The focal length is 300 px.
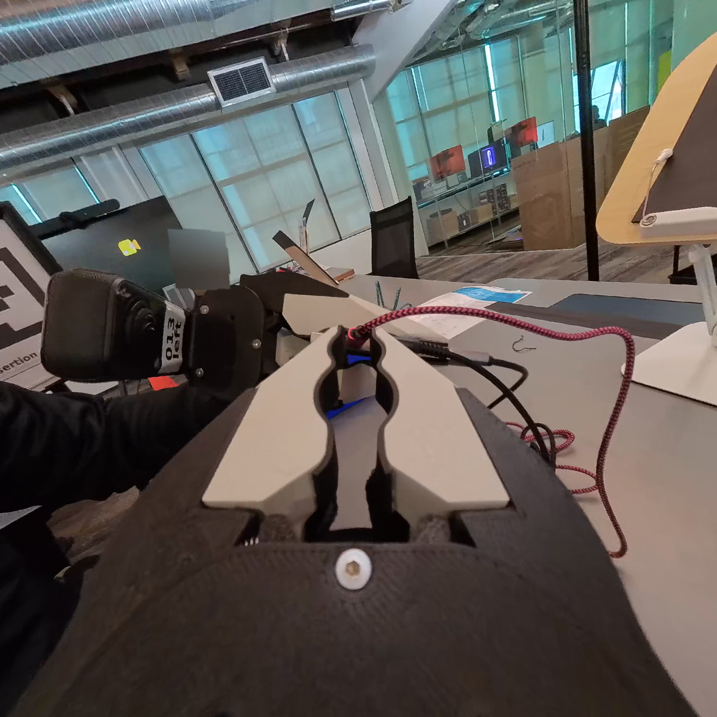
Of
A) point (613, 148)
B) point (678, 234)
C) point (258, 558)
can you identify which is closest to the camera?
point (258, 558)

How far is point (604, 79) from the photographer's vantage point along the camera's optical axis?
4045 mm

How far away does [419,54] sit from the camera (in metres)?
4.19

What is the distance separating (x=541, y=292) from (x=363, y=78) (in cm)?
544.5

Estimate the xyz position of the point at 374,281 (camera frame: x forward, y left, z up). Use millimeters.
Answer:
(1559, -78, 393)

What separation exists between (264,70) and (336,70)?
3.209 ft

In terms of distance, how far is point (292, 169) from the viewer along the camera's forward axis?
4815mm

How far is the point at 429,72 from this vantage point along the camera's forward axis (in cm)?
491.4

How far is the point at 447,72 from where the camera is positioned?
16.329ft

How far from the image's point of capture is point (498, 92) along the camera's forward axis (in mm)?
4960

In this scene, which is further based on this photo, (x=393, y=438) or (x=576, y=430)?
(x=576, y=430)

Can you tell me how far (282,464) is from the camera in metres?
0.07

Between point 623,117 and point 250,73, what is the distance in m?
3.93

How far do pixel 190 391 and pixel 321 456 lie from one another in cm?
30.9

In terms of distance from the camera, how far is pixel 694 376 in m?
0.34

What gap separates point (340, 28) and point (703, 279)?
19.200 feet

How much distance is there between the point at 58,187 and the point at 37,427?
17.615ft

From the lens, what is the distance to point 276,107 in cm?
451.4

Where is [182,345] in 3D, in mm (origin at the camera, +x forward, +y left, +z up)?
(187, 109, 8)

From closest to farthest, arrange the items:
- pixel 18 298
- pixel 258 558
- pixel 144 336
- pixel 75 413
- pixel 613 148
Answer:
pixel 258 558 < pixel 144 336 < pixel 75 413 < pixel 18 298 < pixel 613 148

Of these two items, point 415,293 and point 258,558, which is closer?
point 258,558

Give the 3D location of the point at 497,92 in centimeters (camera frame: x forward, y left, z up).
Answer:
(495.7, -224.1, 431.7)

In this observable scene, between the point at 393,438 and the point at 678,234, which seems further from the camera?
the point at 678,234
